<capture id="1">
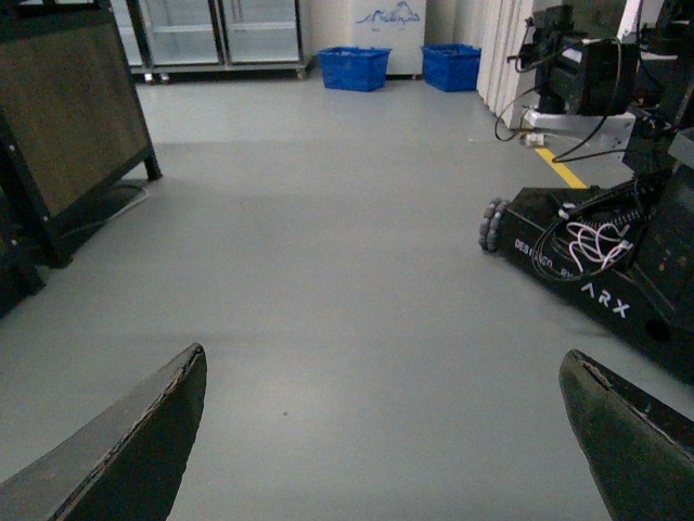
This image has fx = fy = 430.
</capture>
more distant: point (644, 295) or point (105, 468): point (644, 295)
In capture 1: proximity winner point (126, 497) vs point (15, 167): point (126, 497)
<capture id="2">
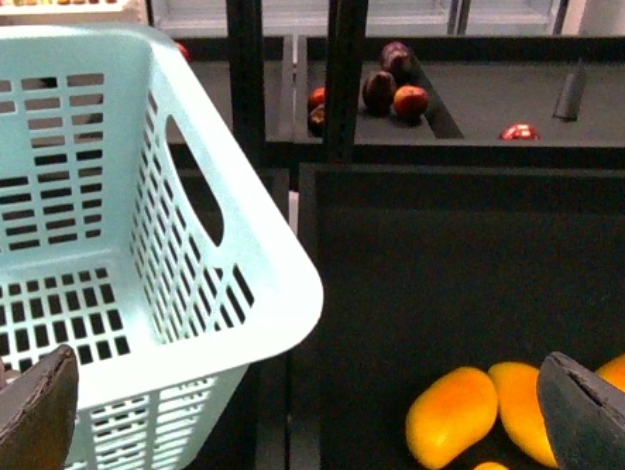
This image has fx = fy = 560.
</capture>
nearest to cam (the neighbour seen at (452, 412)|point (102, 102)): point (102, 102)
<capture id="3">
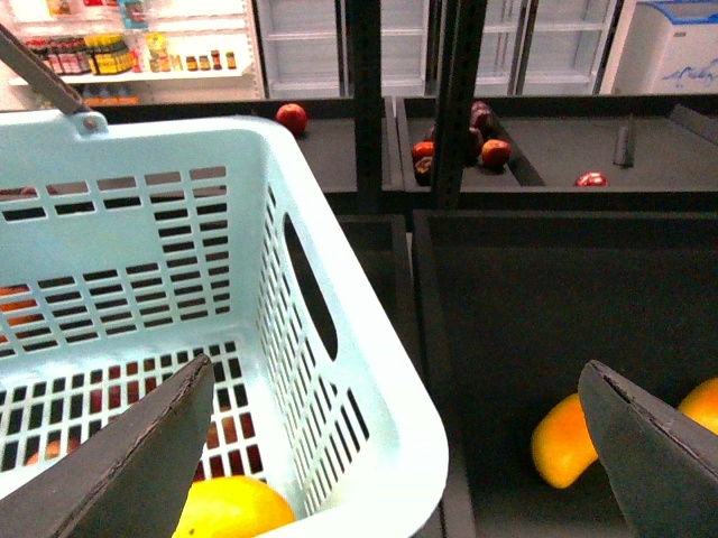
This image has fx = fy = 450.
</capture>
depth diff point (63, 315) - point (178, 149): 2.1 inches
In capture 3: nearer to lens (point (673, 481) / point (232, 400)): point (673, 481)
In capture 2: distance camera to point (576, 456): 3.7 inches
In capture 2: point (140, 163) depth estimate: 16.8 inches
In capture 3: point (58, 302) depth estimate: 12.7 inches
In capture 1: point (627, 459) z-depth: 3.1 inches
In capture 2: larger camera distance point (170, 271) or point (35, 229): point (35, 229)
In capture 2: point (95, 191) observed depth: 17.1 inches
